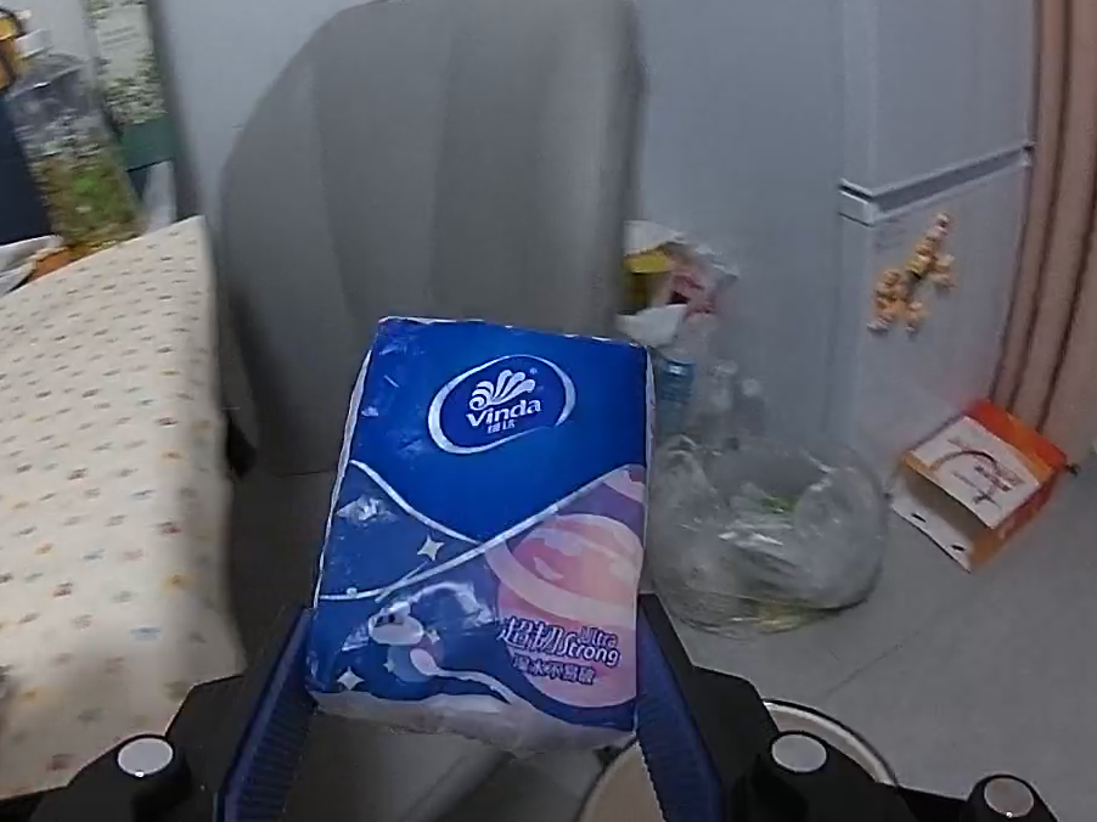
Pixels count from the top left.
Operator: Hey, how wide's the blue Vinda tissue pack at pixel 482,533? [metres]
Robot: 0.051m
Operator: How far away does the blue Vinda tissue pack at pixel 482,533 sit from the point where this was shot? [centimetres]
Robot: 11.6cm
